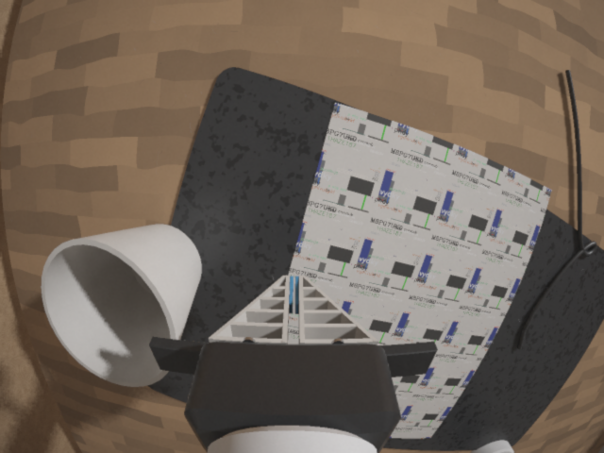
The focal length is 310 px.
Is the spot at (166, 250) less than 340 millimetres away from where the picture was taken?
Yes
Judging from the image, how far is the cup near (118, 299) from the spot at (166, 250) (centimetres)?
7.5
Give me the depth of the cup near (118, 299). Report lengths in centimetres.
19.8
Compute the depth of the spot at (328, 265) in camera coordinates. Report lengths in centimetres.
22.7
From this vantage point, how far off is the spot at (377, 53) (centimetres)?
19.4
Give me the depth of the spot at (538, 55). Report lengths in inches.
7.4
